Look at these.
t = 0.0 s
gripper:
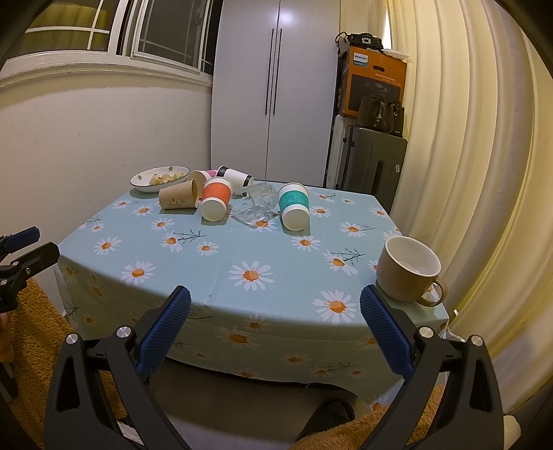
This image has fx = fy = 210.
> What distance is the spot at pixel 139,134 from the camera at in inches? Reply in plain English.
Roughly 33.5 in.
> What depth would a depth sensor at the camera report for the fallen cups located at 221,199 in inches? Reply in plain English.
17.0 in from the camera.
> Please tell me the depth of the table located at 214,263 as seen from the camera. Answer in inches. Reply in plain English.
I'd say 13.0 in.
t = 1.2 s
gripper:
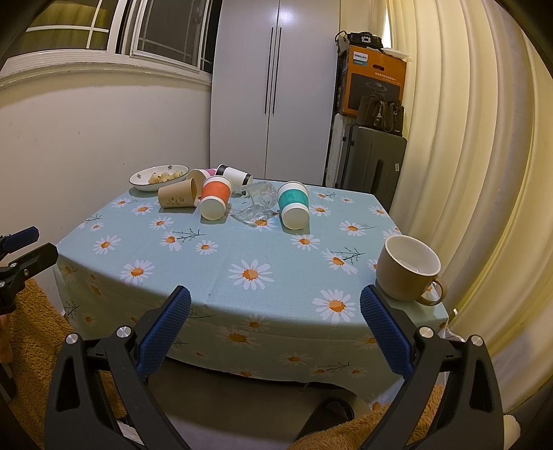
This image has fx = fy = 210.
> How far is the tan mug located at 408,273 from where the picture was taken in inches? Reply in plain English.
About 9.3 in.
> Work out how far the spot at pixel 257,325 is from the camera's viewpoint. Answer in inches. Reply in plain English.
10.2 in or so.
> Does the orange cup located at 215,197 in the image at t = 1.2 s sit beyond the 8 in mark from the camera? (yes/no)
yes
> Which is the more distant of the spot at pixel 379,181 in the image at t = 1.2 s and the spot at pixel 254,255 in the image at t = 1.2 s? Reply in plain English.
The spot at pixel 379,181 in the image at t = 1.2 s is more distant.
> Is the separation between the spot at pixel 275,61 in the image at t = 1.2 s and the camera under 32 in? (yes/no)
no
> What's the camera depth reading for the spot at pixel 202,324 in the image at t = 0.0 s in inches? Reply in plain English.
I'd say 10.9 in.
